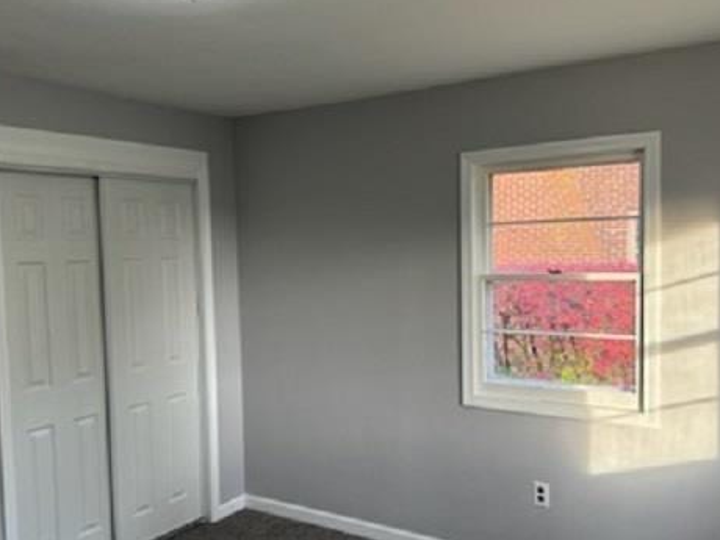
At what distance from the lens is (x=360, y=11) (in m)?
2.31

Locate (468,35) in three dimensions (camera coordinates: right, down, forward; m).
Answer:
(0.40, -0.85, 2.60)

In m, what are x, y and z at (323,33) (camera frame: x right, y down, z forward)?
(-0.13, -0.83, 2.53)

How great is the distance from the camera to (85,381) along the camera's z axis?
345cm

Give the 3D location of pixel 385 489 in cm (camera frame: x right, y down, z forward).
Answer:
(13, 114, 365)

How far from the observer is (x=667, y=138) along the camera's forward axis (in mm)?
2846

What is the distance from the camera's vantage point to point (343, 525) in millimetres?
3800

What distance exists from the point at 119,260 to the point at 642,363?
251 cm

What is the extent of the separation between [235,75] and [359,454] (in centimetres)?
200

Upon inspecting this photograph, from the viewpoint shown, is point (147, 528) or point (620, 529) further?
point (147, 528)

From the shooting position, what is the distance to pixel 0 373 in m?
3.00

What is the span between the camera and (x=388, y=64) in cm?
299

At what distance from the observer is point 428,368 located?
349cm

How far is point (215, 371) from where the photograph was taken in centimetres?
402

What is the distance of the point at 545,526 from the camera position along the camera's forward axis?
3.19 m

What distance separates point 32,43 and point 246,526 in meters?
2.66

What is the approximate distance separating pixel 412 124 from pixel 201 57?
1.12m

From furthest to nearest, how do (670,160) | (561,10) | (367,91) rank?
(367,91)
(670,160)
(561,10)

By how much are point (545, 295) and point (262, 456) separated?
1.94 m

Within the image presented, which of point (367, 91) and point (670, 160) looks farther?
point (367, 91)

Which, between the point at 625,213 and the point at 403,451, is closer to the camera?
the point at 625,213

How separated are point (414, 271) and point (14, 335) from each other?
6.09 ft

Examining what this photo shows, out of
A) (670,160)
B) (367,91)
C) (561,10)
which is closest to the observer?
(561,10)
